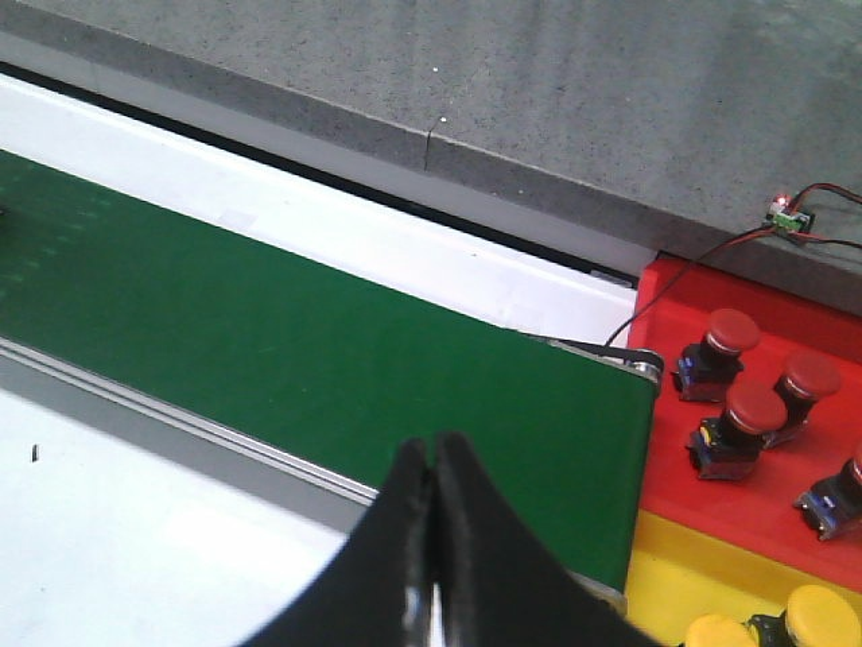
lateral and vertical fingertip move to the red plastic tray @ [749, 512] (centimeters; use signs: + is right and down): [21.9, 22.5]
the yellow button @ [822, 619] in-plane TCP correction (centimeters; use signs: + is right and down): [20.0, 20.0]
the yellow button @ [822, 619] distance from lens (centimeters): 34.4
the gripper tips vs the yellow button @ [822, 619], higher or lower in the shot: higher
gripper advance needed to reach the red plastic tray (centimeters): 29.0
